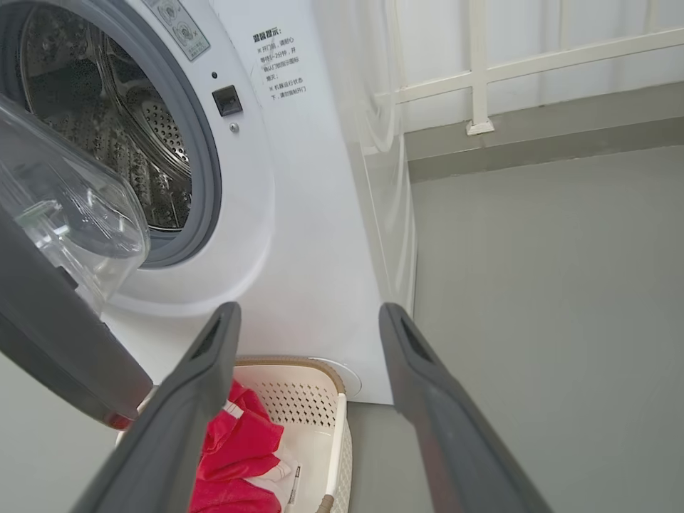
The distance from point [383, 281] to the white railing seen at [477, 70] is 34 in.
Seen from the camera, point [357, 169] lies at a depth of 12 in.
Between the white railing seen at [477, 70] and point [383, 281], the one lying at greater depth is the white railing seen at [477, 70].
The image puts point [354, 91] at a depth of 12 in.
The distance between the lens and point [579, 378] is 19 in.
